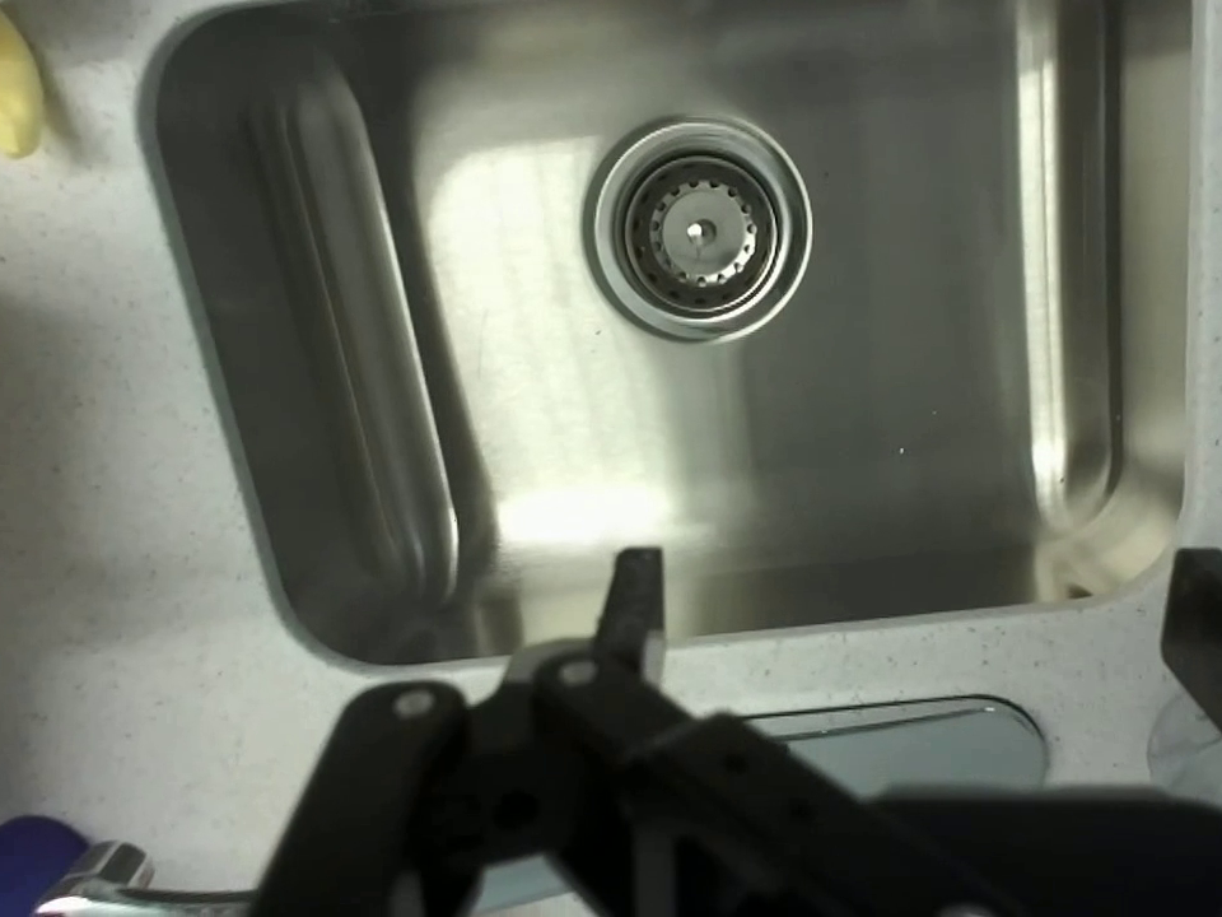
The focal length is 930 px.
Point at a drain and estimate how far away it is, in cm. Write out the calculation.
Position in the image: (702, 220)
Edge pixels: (588, 230), (808, 230)
Apparent size = 808 - 588 = 220 px
True size: about 11.9 cm
Distance from the camera = focal length * true size / apparent size = 930 * 11.9 / 220 = 50.3 cm
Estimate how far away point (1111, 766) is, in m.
0.40
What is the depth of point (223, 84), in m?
0.40
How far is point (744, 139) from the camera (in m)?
0.49
